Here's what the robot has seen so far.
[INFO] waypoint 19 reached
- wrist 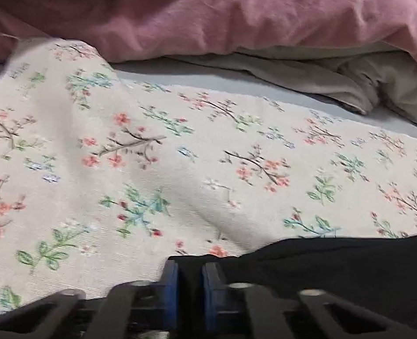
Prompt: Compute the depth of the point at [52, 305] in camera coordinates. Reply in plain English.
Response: Roughly 80 millimeters.

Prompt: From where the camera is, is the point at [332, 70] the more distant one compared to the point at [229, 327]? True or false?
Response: true

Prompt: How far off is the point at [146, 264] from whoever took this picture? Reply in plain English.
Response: I'd estimate 158 millimeters.

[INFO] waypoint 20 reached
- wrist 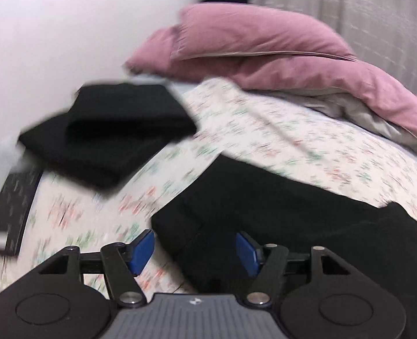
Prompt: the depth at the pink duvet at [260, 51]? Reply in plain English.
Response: Looks like 598 millimeters.

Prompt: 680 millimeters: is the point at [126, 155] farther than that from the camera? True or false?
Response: false

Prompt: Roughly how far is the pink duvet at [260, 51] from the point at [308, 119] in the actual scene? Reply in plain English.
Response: 270 millimeters or so.

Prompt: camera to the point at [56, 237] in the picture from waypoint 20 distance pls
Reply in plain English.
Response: 214 millimeters or so.

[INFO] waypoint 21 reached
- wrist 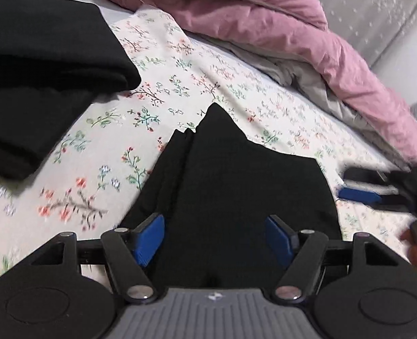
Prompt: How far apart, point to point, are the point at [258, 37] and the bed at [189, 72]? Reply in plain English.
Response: Around 286 millimeters.

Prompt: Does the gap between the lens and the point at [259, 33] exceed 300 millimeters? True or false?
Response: true

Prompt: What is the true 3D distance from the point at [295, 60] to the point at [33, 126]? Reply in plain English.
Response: The distance is about 658 millimeters.

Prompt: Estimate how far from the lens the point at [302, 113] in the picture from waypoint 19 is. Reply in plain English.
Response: 335 millimeters or so.

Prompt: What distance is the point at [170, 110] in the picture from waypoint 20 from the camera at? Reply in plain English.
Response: Maybe 383 millimeters.

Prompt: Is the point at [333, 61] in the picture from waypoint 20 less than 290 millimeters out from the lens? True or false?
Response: false

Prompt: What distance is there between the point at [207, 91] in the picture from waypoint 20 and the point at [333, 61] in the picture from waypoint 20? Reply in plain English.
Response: Best guess: 425 millimeters.

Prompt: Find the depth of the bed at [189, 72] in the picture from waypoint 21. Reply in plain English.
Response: Depth: 428 millimeters.

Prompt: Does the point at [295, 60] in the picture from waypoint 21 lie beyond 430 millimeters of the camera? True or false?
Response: true

